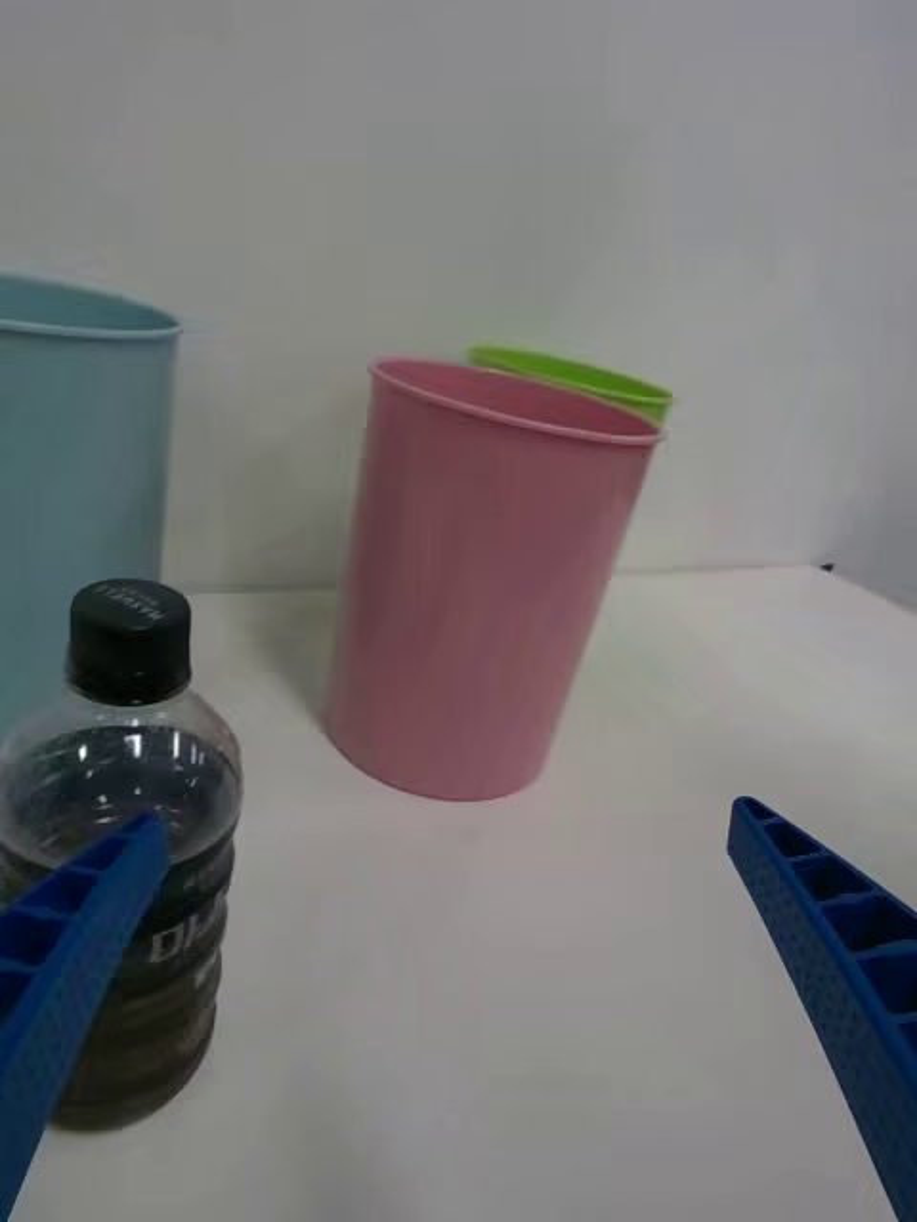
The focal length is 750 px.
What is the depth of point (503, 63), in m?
0.524
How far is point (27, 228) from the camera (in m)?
0.440
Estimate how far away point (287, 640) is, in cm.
56.5
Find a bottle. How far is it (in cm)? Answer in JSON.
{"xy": [188, 894], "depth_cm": 21.4}
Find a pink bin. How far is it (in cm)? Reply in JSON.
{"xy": [476, 585], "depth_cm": 37.5}
